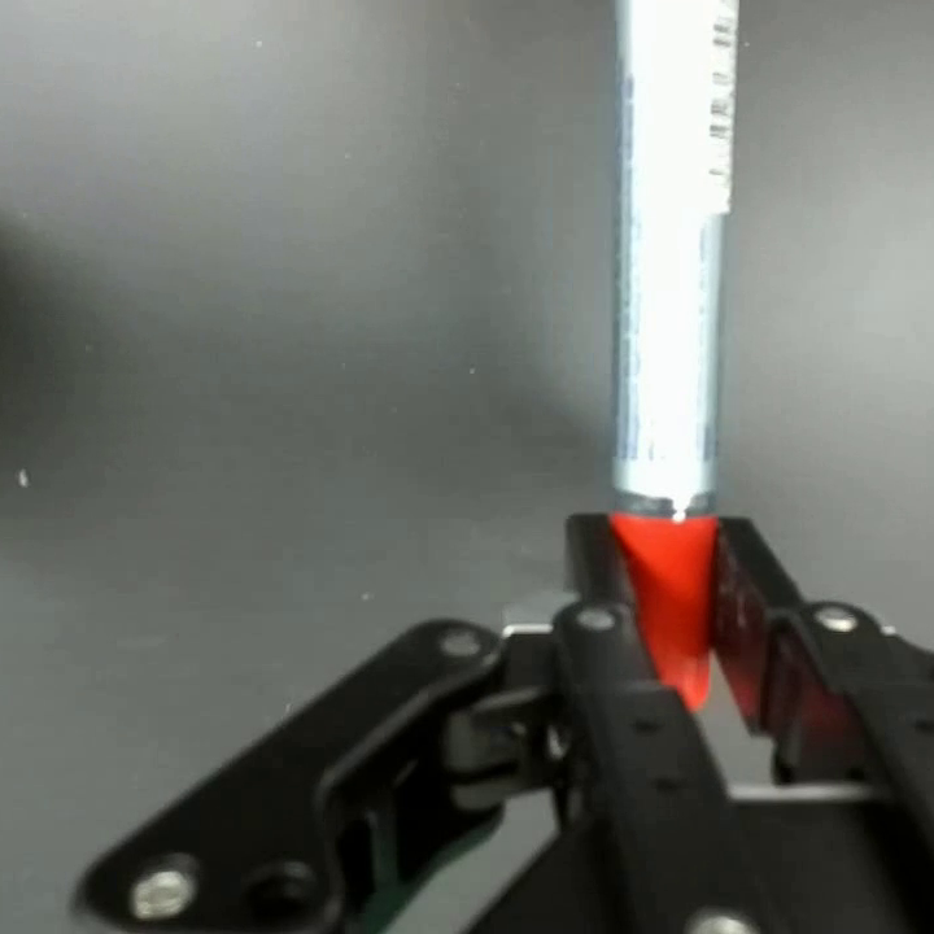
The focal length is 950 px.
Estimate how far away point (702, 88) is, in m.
0.143
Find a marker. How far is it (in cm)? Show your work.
Pixel: (667, 300)
Endpoints: (616, 352), (718, 353)
Span in the image = sqrt((718 - 616)^2 + (353 - 352)^2) = 102 px
True span ≈ 1.6 cm
Distance from the camera = focal length * true span / span in the image = 950 * 1.6 / 102 = 14.9 cm
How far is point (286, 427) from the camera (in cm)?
25.9
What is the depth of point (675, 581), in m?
0.160
